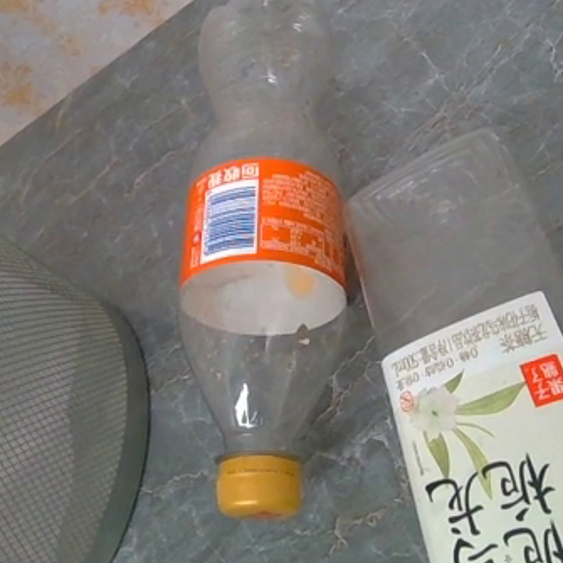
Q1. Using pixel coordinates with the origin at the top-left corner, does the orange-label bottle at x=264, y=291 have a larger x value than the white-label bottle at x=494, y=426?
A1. No.

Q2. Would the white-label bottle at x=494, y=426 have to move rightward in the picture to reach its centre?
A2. No.

